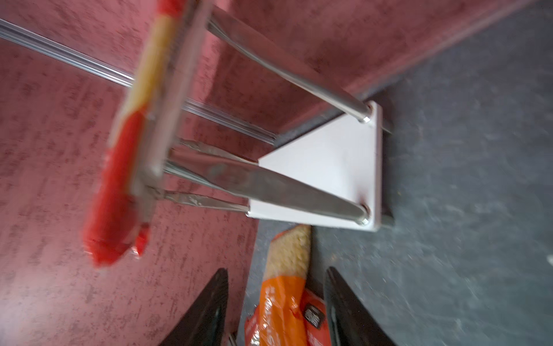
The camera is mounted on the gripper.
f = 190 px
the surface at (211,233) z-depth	0.719 meters
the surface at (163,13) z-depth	0.175 meters
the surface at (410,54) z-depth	0.367 meters
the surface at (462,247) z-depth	0.234 meters
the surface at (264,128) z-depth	0.840 meters
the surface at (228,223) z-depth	0.751 meters
